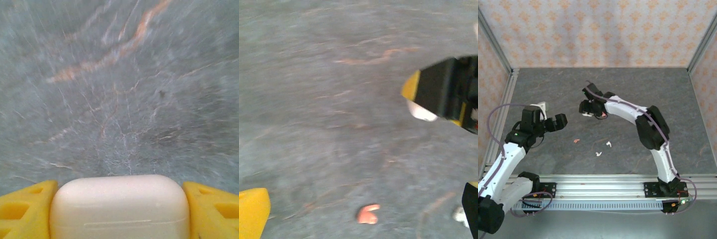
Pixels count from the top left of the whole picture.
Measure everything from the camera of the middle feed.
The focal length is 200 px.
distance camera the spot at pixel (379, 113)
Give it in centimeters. Roughly 30.2 cm.
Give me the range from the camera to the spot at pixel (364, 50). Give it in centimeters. It's about 32.2 cm away.
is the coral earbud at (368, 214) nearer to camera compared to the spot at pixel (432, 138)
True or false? true
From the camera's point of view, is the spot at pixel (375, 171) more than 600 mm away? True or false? false
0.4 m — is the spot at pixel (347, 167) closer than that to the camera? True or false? true
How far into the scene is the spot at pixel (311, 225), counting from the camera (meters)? It's roughly 0.222 m from the lens.
